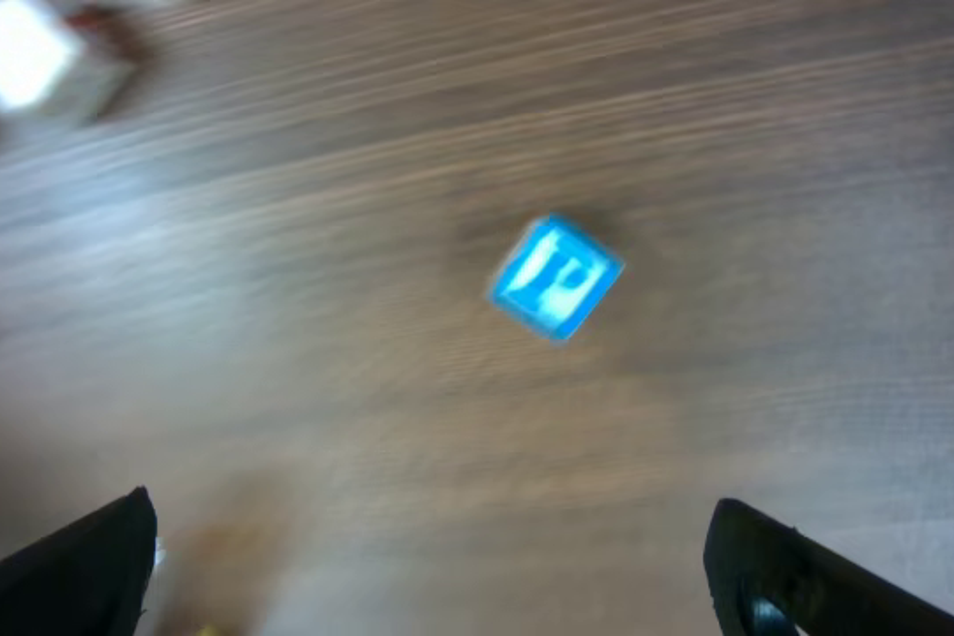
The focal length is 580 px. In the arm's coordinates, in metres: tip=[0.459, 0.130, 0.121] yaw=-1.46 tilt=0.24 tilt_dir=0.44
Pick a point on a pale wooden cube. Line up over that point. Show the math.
Pale wooden cube: at (34, 64)
Spot straight below the gripper: (459, 340)
Gap right in the image: about -0.138 m
Gap up in the image: about 0.097 m
Image right, in the arm's axes = (cos(yaw), sin(yaw)) = (cos(-1.46), sin(-1.46)) = (0.111, -0.994)
Image up, in the arm's axes = (-sin(yaw), cos(yaw)) = (0.994, 0.111)
Move = gap right * image right + gap up * image up = -0.138 * (0.111, -0.994) + 0.097 * (0.994, 0.111) = (0.081, 0.148) m
Goal = tip + move = (0.459, 0.130) + (0.081, 0.148) = (0.540, 0.278) m
Length of the move = sqrt(0.081^2 + 0.148^2) = 0.169 m
Lined up before the move (within 0.02 m)? 0.169 >= 0.02, so no
